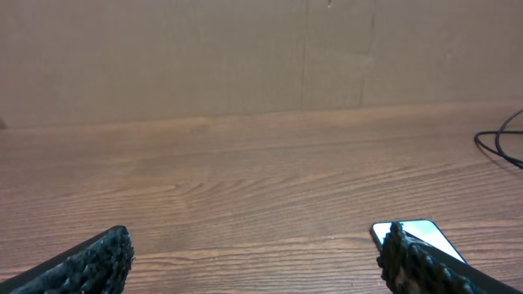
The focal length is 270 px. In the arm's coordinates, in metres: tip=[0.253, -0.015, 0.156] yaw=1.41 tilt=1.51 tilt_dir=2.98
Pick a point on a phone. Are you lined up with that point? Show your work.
Phone: at (422, 228)
Spot straight below the gripper: below the image
Offset right in the image ≈ 0.181 m
Offset up in the image ≈ 0.149 m
Image right, in the arm's axes = (cos(yaw), sin(yaw)) = (cos(1.41), sin(1.41)) = (0.160, 0.987)
Image up, in the arm's axes = (-sin(yaw), cos(yaw)) = (-0.987, 0.160)
Move = offset right × image right + offset up × image up = 0.181 × (0.160, 0.987) + 0.149 × (-0.987, 0.160) = (-0.118, 0.202) m
New position = tip + move = (0.253, -0.015) + (-0.118, 0.202) = (0.135, 0.187) m
Length of the move = √((-0.118)² + 0.202²) = 0.234 m
Lined up (within 0.02 m)? 0.234 ≥ 0.02, so no
